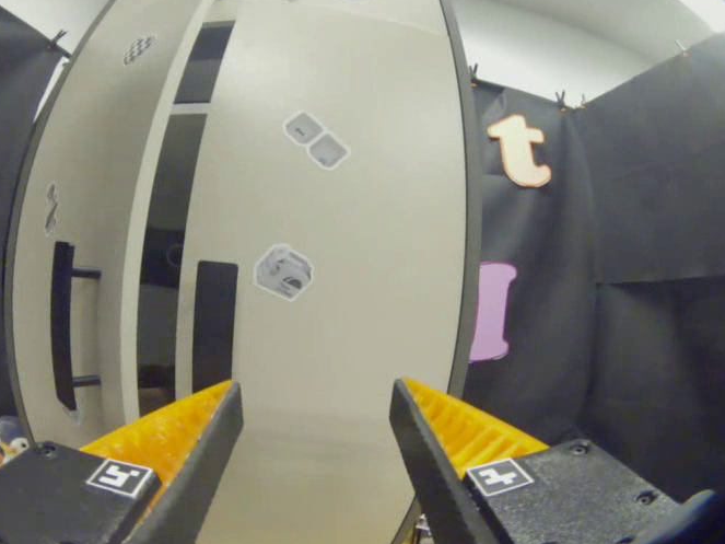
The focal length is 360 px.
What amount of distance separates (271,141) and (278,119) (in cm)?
2.2

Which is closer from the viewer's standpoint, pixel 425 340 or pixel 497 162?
pixel 425 340

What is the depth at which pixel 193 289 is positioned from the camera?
0.22m

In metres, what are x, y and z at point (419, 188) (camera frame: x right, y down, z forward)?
(0.045, -0.071, 0.257)

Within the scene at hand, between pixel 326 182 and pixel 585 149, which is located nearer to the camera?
pixel 326 182

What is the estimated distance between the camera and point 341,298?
0.797ft

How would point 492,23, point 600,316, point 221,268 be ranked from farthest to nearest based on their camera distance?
point 492,23, point 600,316, point 221,268

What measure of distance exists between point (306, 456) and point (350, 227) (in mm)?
203

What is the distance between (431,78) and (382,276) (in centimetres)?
20.5

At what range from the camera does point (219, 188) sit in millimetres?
226

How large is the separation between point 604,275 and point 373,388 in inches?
38.01

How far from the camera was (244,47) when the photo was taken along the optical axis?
23.1 cm

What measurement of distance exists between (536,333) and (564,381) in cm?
21.4

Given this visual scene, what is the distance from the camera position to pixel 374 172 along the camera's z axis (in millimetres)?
250

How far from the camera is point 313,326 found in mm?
238

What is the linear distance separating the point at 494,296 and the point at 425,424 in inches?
34.67

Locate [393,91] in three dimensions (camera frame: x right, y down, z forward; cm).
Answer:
(3.1, -17.0, 25.7)

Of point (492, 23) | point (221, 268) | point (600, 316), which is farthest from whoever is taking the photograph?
point (492, 23)

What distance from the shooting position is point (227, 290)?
0.22 metres

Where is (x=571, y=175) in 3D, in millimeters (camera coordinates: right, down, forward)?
(675, -323, 924)

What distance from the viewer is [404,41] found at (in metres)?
0.26

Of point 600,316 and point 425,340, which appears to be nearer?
point 425,340

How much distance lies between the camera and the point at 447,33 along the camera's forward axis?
274 mm
